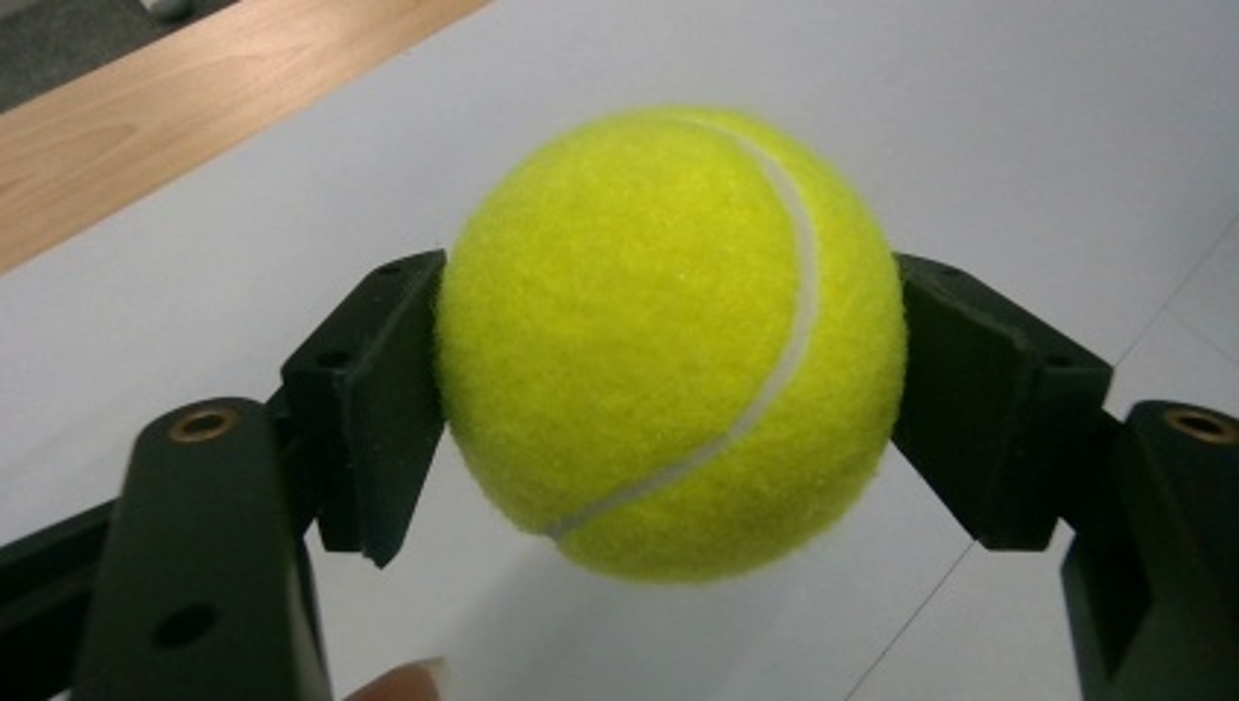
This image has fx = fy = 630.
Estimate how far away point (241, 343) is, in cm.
22.1
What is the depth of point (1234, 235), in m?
0.269
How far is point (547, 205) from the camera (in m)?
0.086
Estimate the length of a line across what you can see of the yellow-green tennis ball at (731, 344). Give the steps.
Physical span ≈ 6.7 cm
Opposite edges: (439, 344), (904, 344)
Apparent span = 904 - 439 = 465 px
